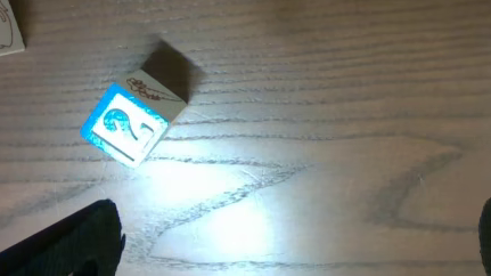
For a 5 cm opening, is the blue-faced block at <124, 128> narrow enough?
Yes

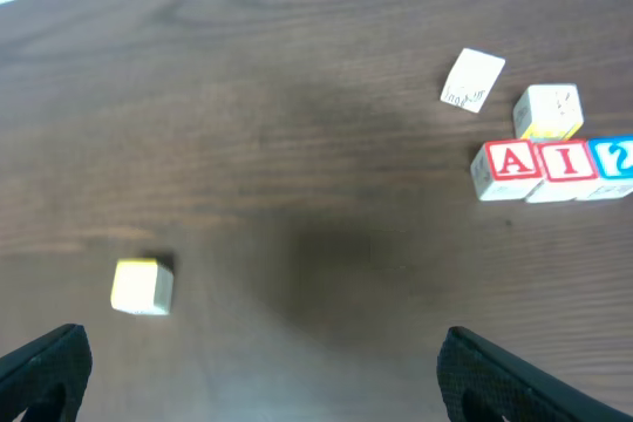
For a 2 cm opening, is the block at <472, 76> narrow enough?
No

